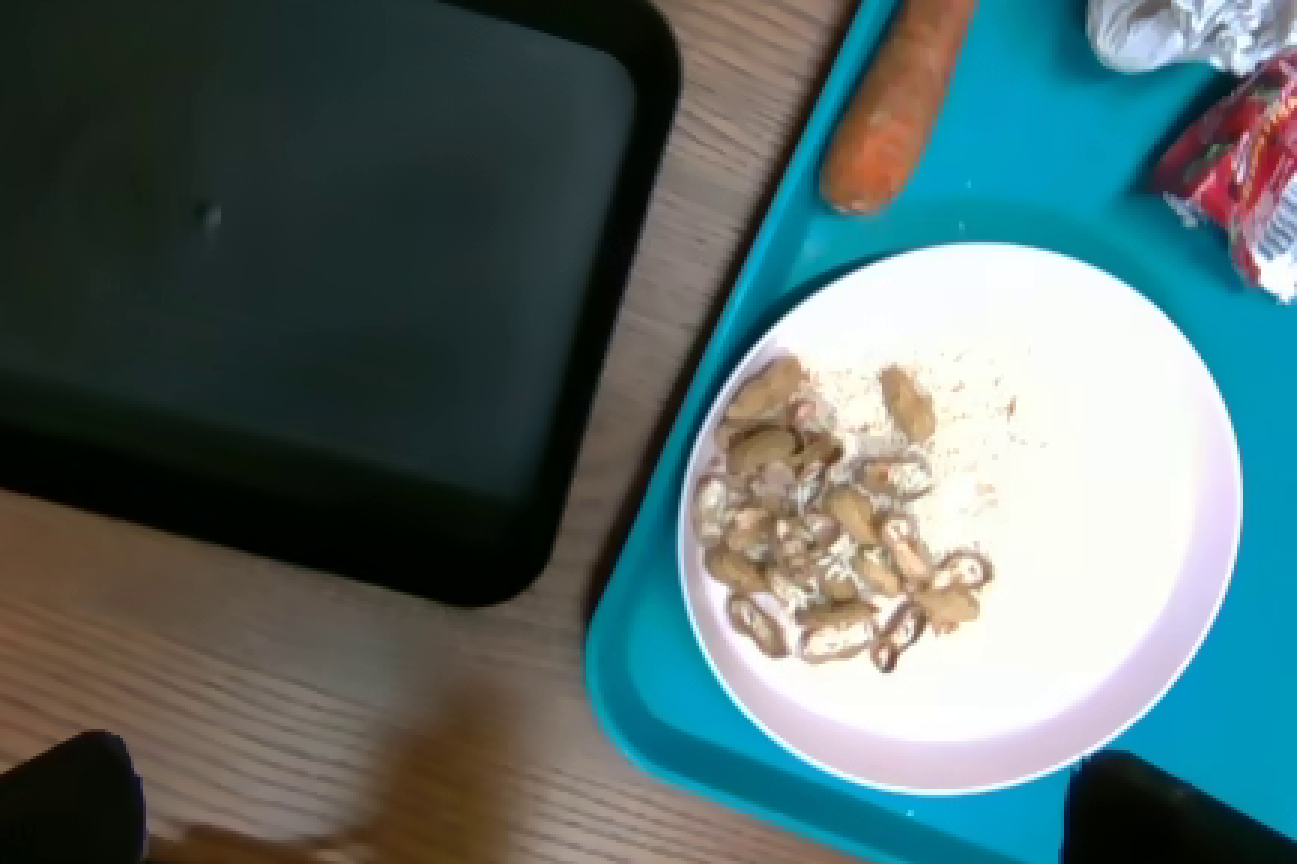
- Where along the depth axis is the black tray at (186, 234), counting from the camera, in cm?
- 30.8 centimeters
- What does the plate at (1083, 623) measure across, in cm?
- 18.8 centimeters
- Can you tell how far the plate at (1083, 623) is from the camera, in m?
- 0.339 meters
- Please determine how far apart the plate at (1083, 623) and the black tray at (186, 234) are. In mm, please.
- 329 millimeters
